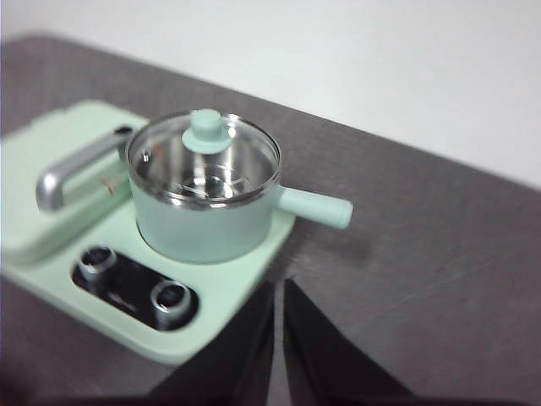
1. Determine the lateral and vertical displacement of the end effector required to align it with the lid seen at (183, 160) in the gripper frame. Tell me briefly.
You'd move 10.8 cm left and 4.2 cm down.
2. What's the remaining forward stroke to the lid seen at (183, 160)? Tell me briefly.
Approximately 32.1 cm.
